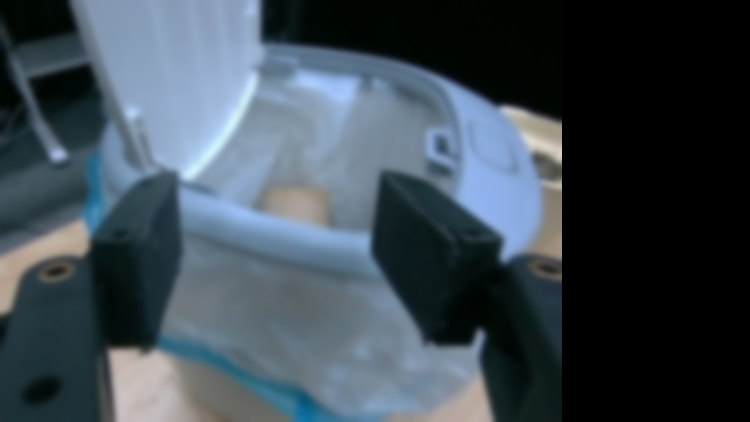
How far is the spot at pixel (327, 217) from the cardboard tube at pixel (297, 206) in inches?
1.0
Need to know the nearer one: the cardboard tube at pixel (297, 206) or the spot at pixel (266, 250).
spot at pixel (266, 250)
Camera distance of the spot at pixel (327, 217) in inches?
11.6
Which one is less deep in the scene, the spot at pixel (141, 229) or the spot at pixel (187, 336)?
spot at pixel (141, 229)
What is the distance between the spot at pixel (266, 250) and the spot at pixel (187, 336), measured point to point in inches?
2.8
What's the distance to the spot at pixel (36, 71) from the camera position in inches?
64.6
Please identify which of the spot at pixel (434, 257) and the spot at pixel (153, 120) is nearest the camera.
spot at pixel (434, 257)
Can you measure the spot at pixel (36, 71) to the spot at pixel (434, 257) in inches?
80.2
